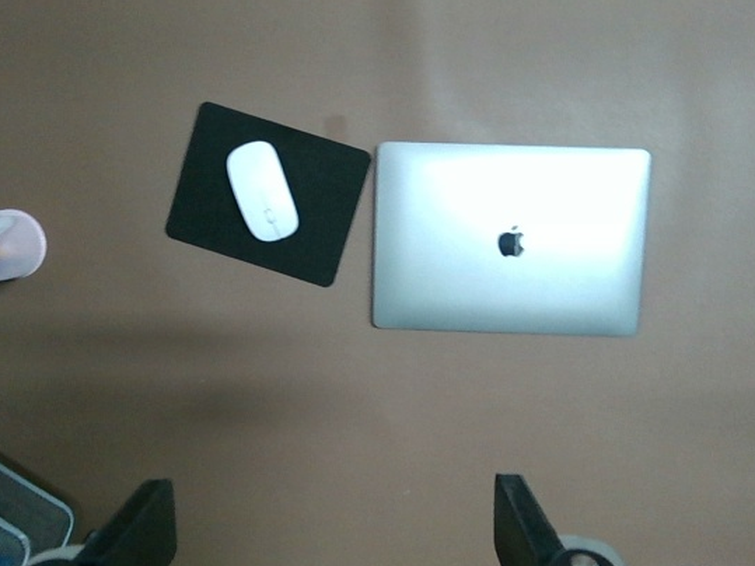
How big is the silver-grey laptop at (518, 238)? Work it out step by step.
Physical span ≈ 30.2 cm
Endpoints: (375, 235), (643, 242)
Span in pixels = √((643 − 375)² + (242 − 235)²) = 268 px
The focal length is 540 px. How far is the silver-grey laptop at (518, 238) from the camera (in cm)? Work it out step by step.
Distance from the camera = focal length × physical span ÷ span in pixels = 540 × 30.2 ÷ 268 = 60.9 cm
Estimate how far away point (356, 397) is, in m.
0.65
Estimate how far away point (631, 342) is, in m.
0.63
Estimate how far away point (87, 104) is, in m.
0.62
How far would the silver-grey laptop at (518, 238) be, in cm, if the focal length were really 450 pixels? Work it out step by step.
Distance from the camera = focal length × physical span ÷ span in pixels = 450 × 30.2 ÷ 268 = 50.7 cm
